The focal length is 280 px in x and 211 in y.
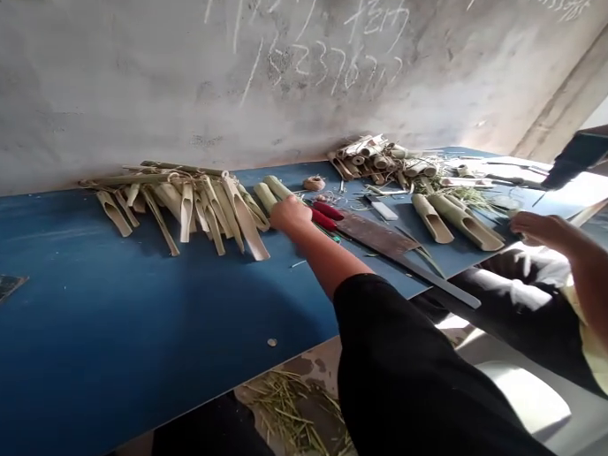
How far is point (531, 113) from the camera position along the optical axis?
1627 mm

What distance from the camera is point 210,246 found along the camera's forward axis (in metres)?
0.436

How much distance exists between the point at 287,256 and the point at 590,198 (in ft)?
3.458

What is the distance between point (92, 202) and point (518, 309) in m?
1.035

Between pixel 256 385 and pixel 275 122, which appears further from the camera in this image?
pixel 256 385

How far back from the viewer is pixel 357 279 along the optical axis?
297mm

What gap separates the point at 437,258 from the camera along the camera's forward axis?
0.506 metres

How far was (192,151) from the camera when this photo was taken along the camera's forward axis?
2.204 feet

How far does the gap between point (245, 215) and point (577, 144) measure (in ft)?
2.145

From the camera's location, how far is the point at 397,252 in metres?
0.503

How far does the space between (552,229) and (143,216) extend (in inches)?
29.38

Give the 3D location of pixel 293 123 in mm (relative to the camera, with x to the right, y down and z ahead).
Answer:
(-35, -409, 781)

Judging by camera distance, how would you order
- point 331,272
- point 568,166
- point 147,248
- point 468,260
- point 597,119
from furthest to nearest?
point 597,119, point 568,166, point 468,260, point 147,248, point 331,272

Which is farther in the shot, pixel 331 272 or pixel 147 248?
pixel 147 248

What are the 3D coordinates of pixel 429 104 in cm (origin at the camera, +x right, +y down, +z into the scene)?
(48.6, -64.5, 108.2)

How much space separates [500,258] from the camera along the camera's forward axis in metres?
1.114

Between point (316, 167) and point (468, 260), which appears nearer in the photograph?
point (468, 260)

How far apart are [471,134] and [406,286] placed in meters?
1.455

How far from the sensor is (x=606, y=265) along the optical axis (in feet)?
1.714

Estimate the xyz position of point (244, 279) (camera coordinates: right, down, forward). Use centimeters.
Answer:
(-8.4, 9.2, 38.5)

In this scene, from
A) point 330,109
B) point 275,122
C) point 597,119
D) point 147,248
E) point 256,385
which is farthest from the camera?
point 597,119

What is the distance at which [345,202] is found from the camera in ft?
2.157

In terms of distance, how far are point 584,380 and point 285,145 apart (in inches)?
41.08
